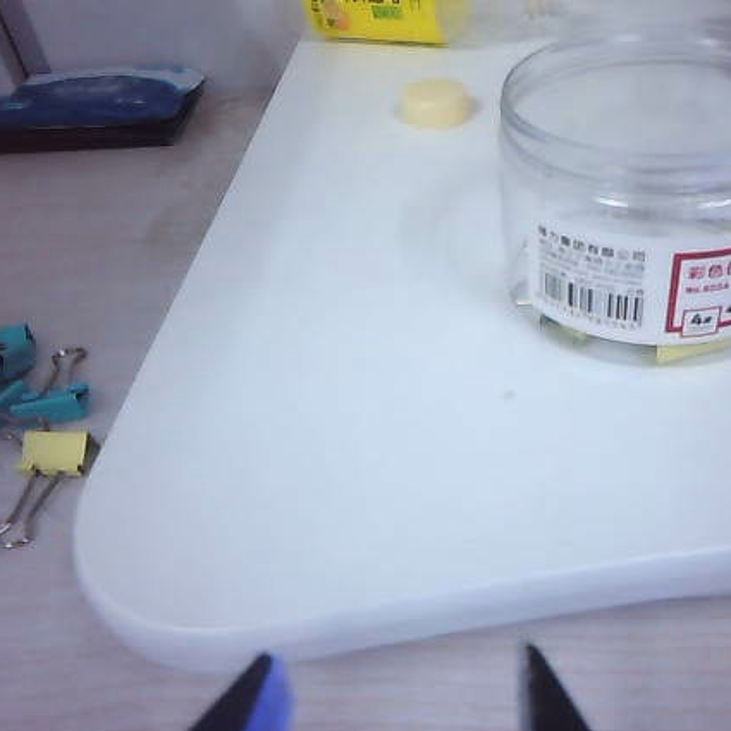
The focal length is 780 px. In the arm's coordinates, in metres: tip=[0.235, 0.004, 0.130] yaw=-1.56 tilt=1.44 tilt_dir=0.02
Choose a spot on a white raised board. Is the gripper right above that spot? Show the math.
White raised board: at (343, 444)
Going straight down, the gripper lands: below the image
Error right in the image ≈ -0.034 m
Error up in the image ≈ 0.109 m
Image right, in the arm's axes = (cos(yaw), sin(yaw)) = (cos(-1.56), sin(-1.56)) = (0.011, -1.000)
Image up, in the arm's axes = (-sin(yaw), cos(yaw)) = (1.000, 0.011)
Move = error right × image right + error up × image up = -0.034 × (0.011, -1.000) + 0.109 × (1.000, 0.011) = (0.109, 0.035) m
New position = tip + move = (0.235, 0.004) + (0.109, 0.035) = (0.344, 0.039) m
Distance to move = √(0.109² + 0.035²) = 0.114 m
Lined up (within 0.02 m)? 0.114 ≥ 0.02, so no
